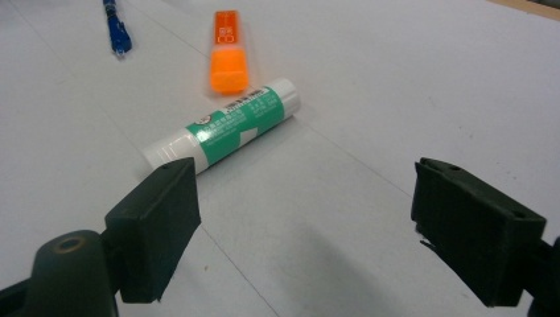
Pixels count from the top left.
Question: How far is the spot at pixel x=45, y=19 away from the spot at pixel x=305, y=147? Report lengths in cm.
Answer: 30.2 cm.

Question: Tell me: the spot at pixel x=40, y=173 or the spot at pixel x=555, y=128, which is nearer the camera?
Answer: The spot at pixel x=40, y=173.

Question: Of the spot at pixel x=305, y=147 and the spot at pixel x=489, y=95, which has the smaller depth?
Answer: The spot at pixel x=305, y=147.

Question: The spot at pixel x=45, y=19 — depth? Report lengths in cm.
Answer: 28.5 cm.

